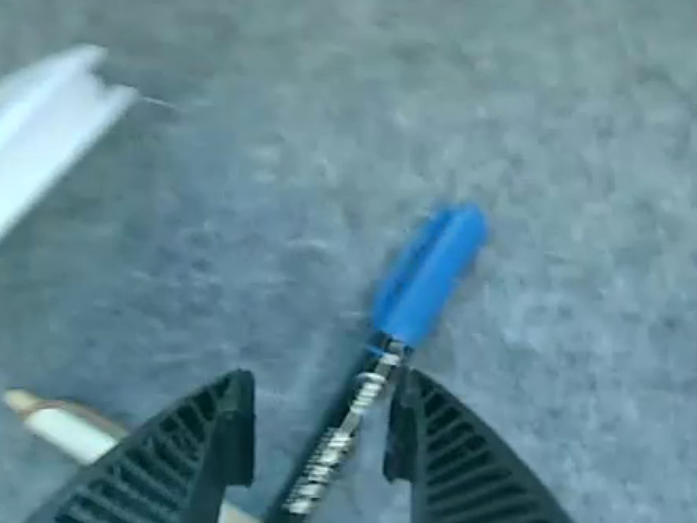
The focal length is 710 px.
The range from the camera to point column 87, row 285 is 0.241 m.
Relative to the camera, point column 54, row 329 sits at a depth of 0.242 m.
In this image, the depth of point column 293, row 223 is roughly 0.221 m.
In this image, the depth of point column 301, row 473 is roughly 0.196 m.
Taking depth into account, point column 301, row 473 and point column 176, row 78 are 0.139 m apart.
